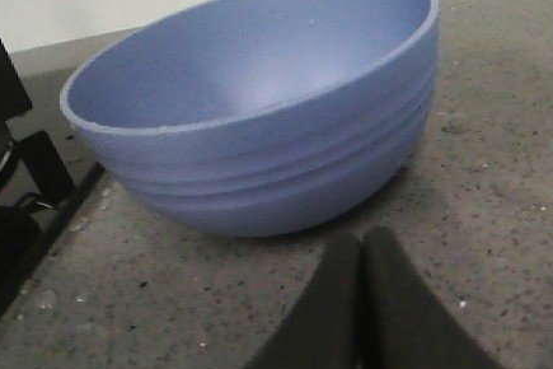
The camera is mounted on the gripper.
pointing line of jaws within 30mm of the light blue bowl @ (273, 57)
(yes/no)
No
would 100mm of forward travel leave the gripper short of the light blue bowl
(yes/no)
Yes
